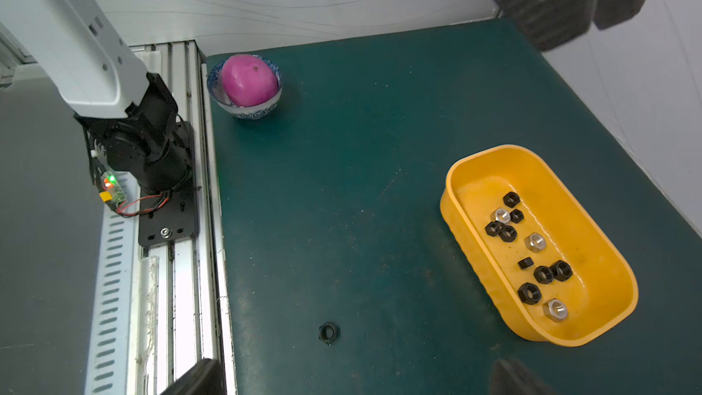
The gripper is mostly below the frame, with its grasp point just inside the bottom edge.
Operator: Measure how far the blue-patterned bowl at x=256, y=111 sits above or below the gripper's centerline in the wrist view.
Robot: up: 1.1 inches
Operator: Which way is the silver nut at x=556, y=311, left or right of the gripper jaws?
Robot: right
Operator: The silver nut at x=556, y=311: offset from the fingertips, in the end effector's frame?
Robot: right: 10.9 inches, down: 7.6 inches, forward: 9.1 inches
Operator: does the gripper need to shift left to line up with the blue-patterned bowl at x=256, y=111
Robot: yep
